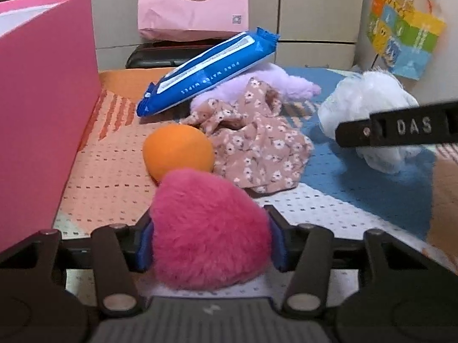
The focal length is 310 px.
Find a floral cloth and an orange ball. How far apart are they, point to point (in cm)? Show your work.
Floral cloth: at (260, 153), depth ≈ 19.1 cm
Orange ball: at (172, 147), depth ≈ 18.1 cm
Offset in the image plane ≈ 5.3 cm
Depth offset = 19.1 - 18.1 = 1.0 cm
Total distance = √(offset in the image plane² + depth offset²) = √(5.3² + 1.0²) = 5.4 cm
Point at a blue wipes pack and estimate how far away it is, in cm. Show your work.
Pixel: (237, 54)
Edge pixels: (137, 107), (276, 34)
Apparent span = √((276 - 137)² + (107 - 34)²) = 157 px
True span ≈ 13.2 cm
Depth = focal length · true span / apparent span = 310 · 13.2 / 157 = 26.1 cm
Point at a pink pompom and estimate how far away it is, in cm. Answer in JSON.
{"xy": [211, 236], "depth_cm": 12.2}
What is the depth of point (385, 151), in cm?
19.0
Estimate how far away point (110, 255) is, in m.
0.083
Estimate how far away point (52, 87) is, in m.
0.177
